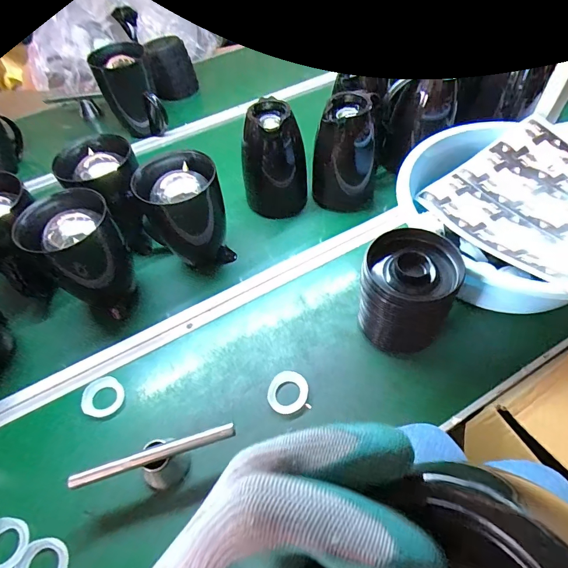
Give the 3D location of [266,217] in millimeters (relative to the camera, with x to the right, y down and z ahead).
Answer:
(-34, -133, 759)

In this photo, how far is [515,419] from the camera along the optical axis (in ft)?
1.62

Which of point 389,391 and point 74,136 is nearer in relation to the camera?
point 389,391

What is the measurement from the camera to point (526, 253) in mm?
553

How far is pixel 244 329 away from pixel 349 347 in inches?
6.80

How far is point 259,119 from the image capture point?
66.4cm

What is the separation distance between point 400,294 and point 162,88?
937mm

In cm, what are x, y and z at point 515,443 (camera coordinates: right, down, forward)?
(28.8, 19.9, 47.2)

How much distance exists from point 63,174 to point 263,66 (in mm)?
866

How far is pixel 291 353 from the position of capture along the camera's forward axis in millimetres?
600

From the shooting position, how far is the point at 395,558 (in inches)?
3.58

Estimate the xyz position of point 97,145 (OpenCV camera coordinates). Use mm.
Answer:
(-336, -250, 684)

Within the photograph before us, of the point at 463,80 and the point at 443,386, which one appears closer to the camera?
the point at 443,386

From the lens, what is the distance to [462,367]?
1.959 feet

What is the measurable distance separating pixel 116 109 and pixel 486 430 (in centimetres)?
100.0

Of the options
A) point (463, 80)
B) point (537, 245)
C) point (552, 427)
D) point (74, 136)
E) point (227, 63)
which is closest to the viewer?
point (552, 427)

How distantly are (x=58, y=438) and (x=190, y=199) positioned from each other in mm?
397

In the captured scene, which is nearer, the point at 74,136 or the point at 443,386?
the point at 443,386

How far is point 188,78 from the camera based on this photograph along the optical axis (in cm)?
112.2

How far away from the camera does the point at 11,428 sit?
0.55m

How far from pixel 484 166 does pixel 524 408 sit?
41.9cm

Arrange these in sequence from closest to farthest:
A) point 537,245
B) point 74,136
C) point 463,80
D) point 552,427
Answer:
1. point 552,427
2. point 537,245
3. point 463,80
4. point 74,136

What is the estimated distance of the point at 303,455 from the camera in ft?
0.37
